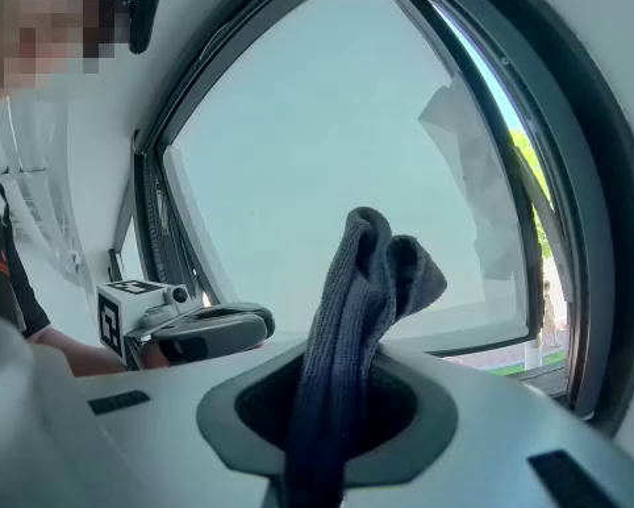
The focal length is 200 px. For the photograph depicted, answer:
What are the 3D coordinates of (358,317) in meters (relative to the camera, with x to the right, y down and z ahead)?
(0.017, 0.026, 0.079)

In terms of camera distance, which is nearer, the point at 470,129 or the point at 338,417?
the point at 338,417

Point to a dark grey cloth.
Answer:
[351, 308]

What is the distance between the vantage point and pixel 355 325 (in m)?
0.077

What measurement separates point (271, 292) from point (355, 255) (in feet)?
1.528

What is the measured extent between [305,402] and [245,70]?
1.964 feet

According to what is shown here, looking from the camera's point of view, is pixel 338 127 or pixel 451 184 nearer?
pixel 451 184

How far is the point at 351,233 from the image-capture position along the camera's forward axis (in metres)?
0.095

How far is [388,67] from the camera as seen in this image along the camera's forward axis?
0.235m

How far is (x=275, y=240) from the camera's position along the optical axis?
1.516 feet

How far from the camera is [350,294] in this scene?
0.273ft

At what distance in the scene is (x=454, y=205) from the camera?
0.847ft

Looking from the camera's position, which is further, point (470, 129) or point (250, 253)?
point (250, 253)

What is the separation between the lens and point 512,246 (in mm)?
186

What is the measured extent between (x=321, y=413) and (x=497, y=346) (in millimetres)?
355

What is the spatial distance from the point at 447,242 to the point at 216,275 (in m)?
0.656

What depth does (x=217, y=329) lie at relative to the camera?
135 millimetres

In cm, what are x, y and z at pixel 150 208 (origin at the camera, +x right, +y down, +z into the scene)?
(-51.8, -13.4, 51.6)
